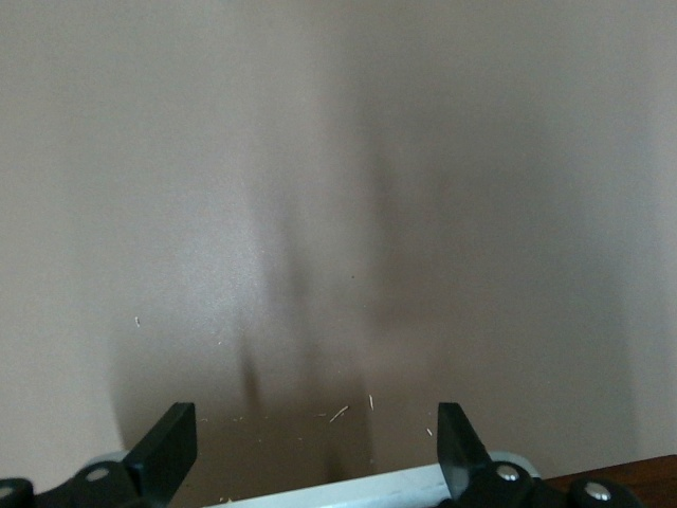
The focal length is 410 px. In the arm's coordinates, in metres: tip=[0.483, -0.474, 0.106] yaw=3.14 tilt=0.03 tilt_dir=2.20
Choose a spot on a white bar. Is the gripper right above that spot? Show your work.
White bar: pixel (370, 489)
Spot straight below the gripper: (323, 331)
Offset right in the image ≈ 0.020 m
Offset up in the image ≈ -0.021 m
Image right, in the arm's axes = (cos(yaw), sin(yaw)) = (cos(3.14), sin(3.14)) = (-1.000, 0.002)
Image up, in the arm's axes = (-sin(yaw), cos(yaw)) = (-0.002, -1.000)
Move = offset right × image right + offset up × image up = 0.020 × (-1.000, 0.002) + (-0.021) × (-0.002, -1.000) = (-0.020, 0.021) m
Target = tip + move = (0.483, -0.474) + (-0.020, 0.021) = (0.463, -0.453) m
Length of the move = √((-0.020)² + 0.021²) = 0.029 m
Lined up (within 0.02 m)? 0.029 ≥ 0.02, so no
